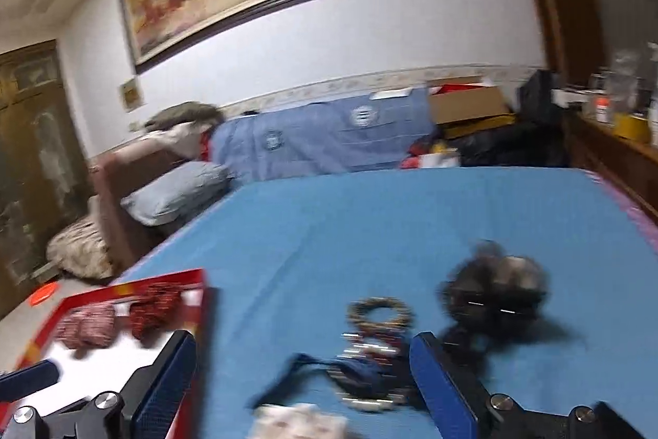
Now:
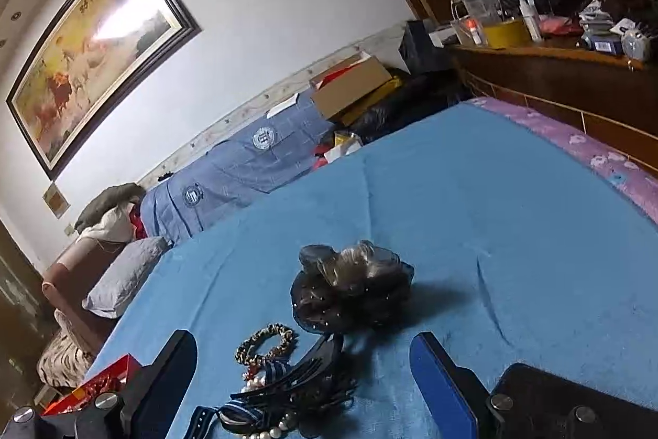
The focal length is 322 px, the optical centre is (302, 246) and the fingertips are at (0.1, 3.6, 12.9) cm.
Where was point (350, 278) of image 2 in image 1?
[508, 282]
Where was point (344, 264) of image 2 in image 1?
[513, 268]
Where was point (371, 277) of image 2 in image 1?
[525, 288]
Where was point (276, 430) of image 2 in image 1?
[384, 401]
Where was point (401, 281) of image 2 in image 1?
[531, 303]
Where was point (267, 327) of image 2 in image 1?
[384, 298]
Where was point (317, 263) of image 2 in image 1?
[491, 259]
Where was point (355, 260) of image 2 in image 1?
[520, 268]
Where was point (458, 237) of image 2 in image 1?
[568, 285]
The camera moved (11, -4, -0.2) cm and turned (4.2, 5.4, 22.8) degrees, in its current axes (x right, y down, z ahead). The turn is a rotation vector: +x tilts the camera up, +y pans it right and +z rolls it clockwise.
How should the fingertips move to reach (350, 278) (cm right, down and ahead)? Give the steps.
Match in image 1: (508, 282)
Lens distortion: too large to triangulate
Depth by eye ~ 22.5 cm
Right of the camera = (x - centre x) * depth / focal length = (350 - 302) * 22.5 / 322 = 3.4 cm
Down from the camera = (y - centre y) * depth / focal length = (278 - 246) * 22.5 / 322 = 2.2 cm
Offset = (right, down, depth) - fingertips = (3.4, 2.2, 22.5) - (0.1, 3.6, 12.9) = (3.3, -1.4, 9.6) cm
Between the fingers? no
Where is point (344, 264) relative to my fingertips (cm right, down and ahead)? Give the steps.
Match in image 1: (513, 268)
Lens distortion: too large to triangulate
Depth by eye ~ 22.7 cm
Right of the camera = (x - centre x) * depth / focal length = (344 - 302) * 22.7 / 322 = 3.0 cm
Down from the camera = (y - centre y) * depth / focal length = (264 - 246) * 22.7 / 322 = 1.3 cm
Offset = (right, down, depth) - fingertips = (3.0, 1.3, 22.7) - (0.1, 3.6, 12.9) = (2.9, -2.3, 9.8) cm
Between the fingers? no
